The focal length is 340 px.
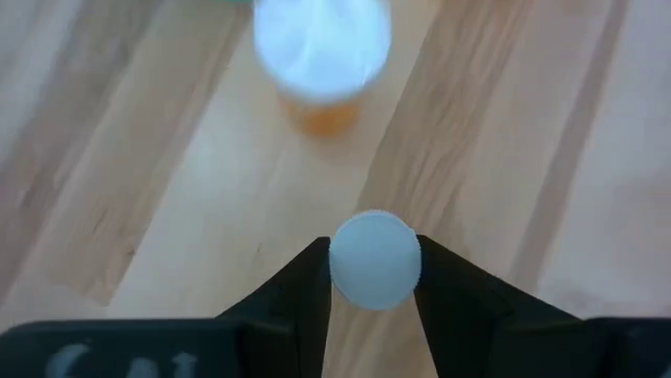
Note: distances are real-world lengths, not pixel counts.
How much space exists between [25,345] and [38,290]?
0.171 m

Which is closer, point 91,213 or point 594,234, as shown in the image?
point 91,213

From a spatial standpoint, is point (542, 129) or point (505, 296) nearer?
point (505, 296)

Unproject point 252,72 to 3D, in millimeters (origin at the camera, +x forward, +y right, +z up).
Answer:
(176, -45, 62)

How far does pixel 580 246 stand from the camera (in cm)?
18.7

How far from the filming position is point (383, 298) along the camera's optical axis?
0.294 ft

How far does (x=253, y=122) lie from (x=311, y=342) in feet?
0.421

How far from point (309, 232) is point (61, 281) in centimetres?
12.3

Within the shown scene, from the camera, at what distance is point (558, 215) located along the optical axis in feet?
0.612

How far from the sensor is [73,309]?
6.43 inches

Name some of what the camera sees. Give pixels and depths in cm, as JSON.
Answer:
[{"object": "narrow bottle", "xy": [376, 258], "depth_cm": 8.9}, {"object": "wider amber bottle", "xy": [323, 57], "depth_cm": 11.2}]

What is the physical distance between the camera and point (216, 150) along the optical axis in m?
0.172

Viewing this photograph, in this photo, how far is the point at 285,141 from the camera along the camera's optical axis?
0.176 metres

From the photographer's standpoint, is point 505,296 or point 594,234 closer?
point 505,296

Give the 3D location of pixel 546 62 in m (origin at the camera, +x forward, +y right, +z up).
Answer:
(0.191, 0.118, 0.074)

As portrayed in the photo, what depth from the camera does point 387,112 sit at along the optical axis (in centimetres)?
18.1

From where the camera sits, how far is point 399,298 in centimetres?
8.9

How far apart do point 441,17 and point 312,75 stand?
11.7cm
